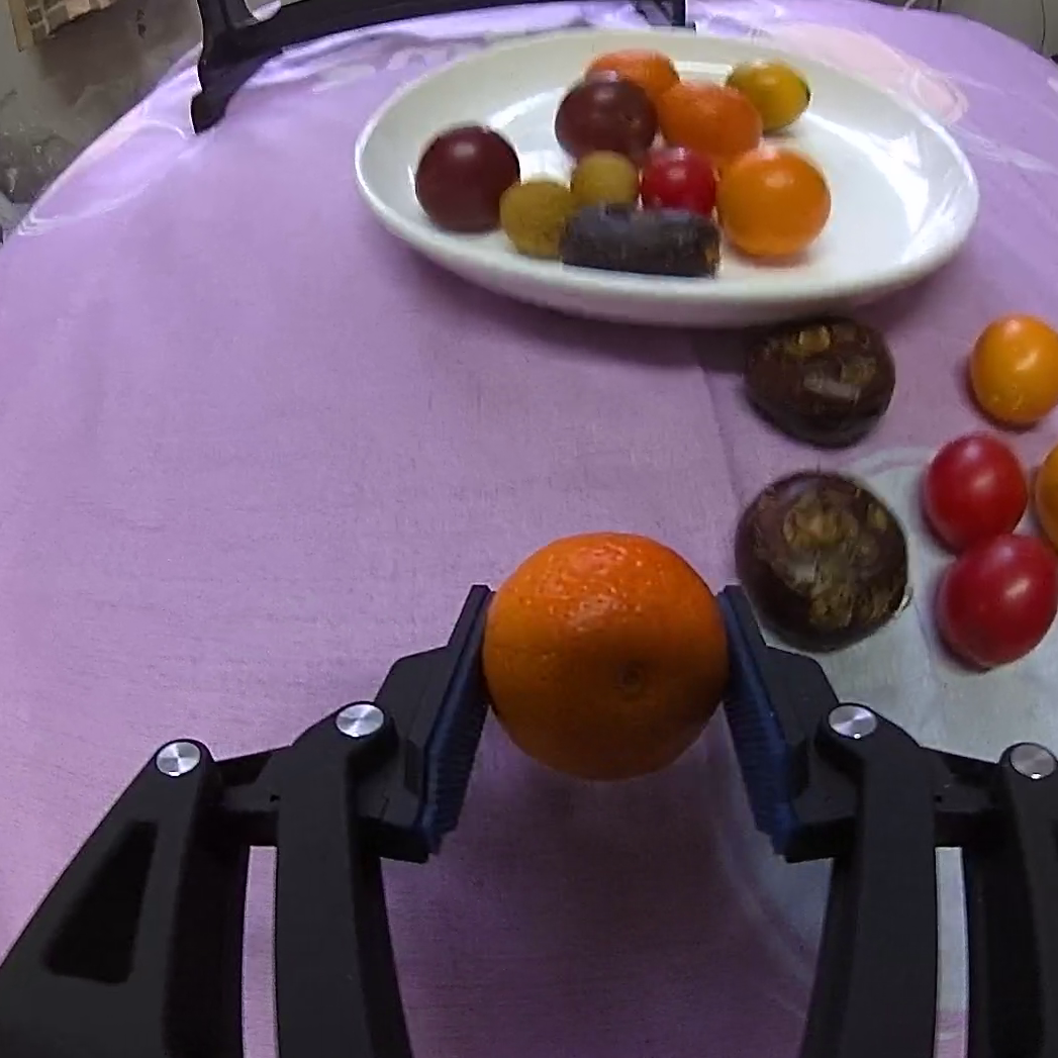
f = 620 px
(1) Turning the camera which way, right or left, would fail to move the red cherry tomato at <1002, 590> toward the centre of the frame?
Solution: left
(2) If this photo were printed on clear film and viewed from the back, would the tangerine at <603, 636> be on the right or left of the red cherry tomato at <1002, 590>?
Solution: right
